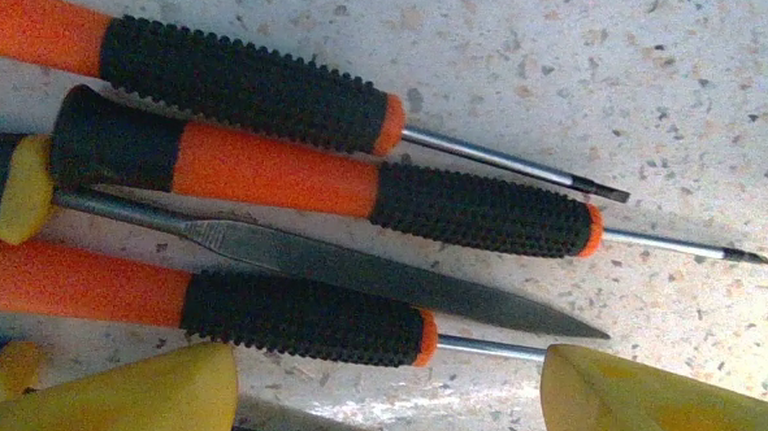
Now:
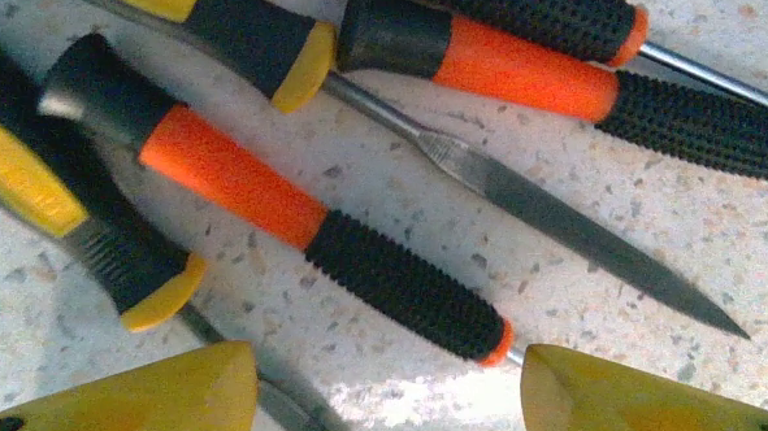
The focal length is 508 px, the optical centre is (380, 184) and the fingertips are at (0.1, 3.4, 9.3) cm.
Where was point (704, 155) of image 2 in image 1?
[494, 238]
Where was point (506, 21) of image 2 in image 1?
[248, 120]
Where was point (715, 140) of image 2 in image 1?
[501, 223]
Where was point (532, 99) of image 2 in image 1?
[288, 199]
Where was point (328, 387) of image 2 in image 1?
out of view
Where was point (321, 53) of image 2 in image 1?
[36, 171]
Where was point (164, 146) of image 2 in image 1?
out of view
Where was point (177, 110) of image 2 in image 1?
out of view
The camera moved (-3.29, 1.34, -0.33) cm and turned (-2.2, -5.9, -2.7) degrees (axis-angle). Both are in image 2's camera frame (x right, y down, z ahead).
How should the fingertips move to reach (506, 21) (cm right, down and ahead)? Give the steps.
Same point in image 1: (248, 120)
Lens distortion: small
Corrected for the turn = (248, 120) rotated by (2.2, 5.9, 2.7) degrees = (306, 97)
Shift in x = 306 - 506 = -200 px
Pixels from centre = 306 - 380 = -74 px
Depth = (focal length * move right - pixels from centre * move ahead) / shift = (508 * (-3.29) - (-74) * (-0.33)) / (-200) = (-1671.32 - 24.42) / (-200) = -1695.74 / (-200) = 8.5 cm
Right of the camera = (x - centre x) * depth / focal length = (506 - 380) * 8.5 / 508 = 2.1 cm
Down from the camera = (y - centre y) * depth / focal length = (21 - 184) * 8.5 / 508 = -2.7 cm
From the fingertips = (right, down, depth) - fingertips = (2.1, -2.7, 8.5) - (0.1, 3.4, 9.3) = (2.0, -6.1, -0.8) cm
Would closing now pinch that exact spot? no
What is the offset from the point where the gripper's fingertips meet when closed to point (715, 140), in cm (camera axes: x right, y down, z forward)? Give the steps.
Same point in image 1: (501, 223)
Lens distortion: small
Corrected for the turn = (501, 223) rotated by (2.2, 5.9, 2.7) degrees = (556, 211)
Shift in x = 556 - 715 = -159 px
Pixels from centre = 556 - 380 = 176 px
Depth = (focal length * move right - pixels from centre * move ahead) / shift = (508 * (-3.29) - 176 * (-0.33)) / (-159) = (-1671.32 - (-58.08)) / (-159) = -1613.24 / (-159) = 10.1 cm
Right of the camera = (x - centre x) * depth / focal length = (715 - 380) * 10.1 / 508 = 6.7 cm
Down from the camera = (y - centre y) * depth / focal length = (140 - 184) * 10.1 / 508 = -0.9 cm
From the fingertips = (right, down, depth) - fingertips = (6.7, -0.9, 10.1) - (0.1, 3.4, 9.3) = (6.6, -4.3, 0.8) cm
Would closing now pinch that exact spot? no
